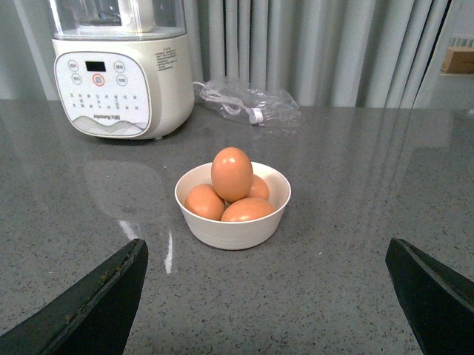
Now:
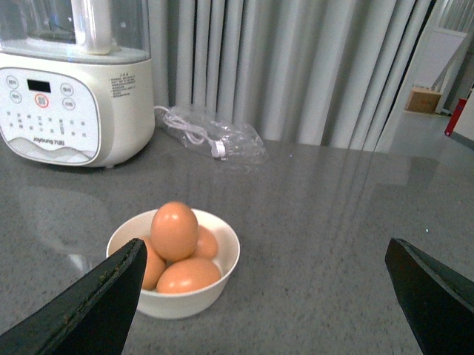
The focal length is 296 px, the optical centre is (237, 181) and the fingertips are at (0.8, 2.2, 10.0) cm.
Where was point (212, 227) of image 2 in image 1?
[262, 175]
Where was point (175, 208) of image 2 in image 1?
[231, 153]
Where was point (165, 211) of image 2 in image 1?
[223, 156]
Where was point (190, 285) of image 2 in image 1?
[250, 216]
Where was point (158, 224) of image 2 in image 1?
[217, 168]
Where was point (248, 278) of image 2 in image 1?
[298, 218]
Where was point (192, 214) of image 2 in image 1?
[247, 158]
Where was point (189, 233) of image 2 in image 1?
[246, 175]
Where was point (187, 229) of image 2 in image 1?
[244, 171]
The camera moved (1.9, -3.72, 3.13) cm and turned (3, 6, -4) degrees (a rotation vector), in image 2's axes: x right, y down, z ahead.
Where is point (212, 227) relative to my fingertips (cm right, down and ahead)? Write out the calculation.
Match in image 1: (262, 175)
Lens distortion: small
Corrected for the turn = (262, 175) rotated by (-3, -6, 4) degrees = (231, 191)
Shift in y = 191 - 227 = -36 px
Pixels from centre = 191 - 181 = 10 px
Depth = (focal length · move down - pixels from centre · move ahead) / shift = (296 · (-3.72) - 10 · 3.13) / (-36) = (-1101.12 - 31.3) / (-36) = -1132.42 / (-36) = 31.5 cm
Right of the camera = (x - centre x) · depth / focal length = (212 - 237) · 31.5 / 296 = -2.7 cm
Down from the camera = (y - centre y) · depth / focal length = (227 - 181) · 31.5 / 296 = 4.9 cm
From the fingertips = (right, down, depth) - fingertips = (-2.7, 4.9, 31.5) - (0.8, 2.2, 10.0) = (-3.5, 2.7, 21.5) cm
Is that point where the fingertips would close? no
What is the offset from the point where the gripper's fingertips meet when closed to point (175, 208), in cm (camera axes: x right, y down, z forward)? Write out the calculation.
Match in image 1: (231, 153)
Lens distortion: small
Corrected for the turn = (231, 153) rotated by (-3, -6, 4) degrees = (201, 167)
Shift in y = 167 - 208 = -41 px
Pixels from centre = 167 - 181 = -14 px
Depth = (focal length · move down - pixels from centre · move ahead) / shift = (296 · (-3.72) - (-14) · 3.13) / (-41) = (-1101.12 - (-43.82)) / (-41) = -1057.3 / (-41) = 25.8 cm
Right of the camera = (x - centre x) · depth / focal length = (175 - 237) · 25.8 / 296 = -5.4 cm
Down from the camera = (y - centre y) · depth / focal length = (208 - 181) · 25.8 / 296 = 2.4 cm
From the fingertips = (right, down, depth) - fingertips = (-5.4, 2.4, 25.8) - (0.8, 2.2, 10.0) = (-6.2, 0.2, 15.8) cm
Is that point where the fingertips would close? no
